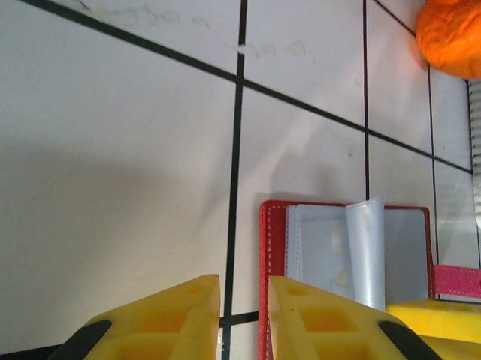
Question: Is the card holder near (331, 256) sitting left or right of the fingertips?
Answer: right

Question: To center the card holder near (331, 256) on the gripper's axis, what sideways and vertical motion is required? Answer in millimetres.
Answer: right by 42 millimeters; down by 22 millimeters

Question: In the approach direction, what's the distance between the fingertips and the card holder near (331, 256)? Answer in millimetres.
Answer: 42 millimeters

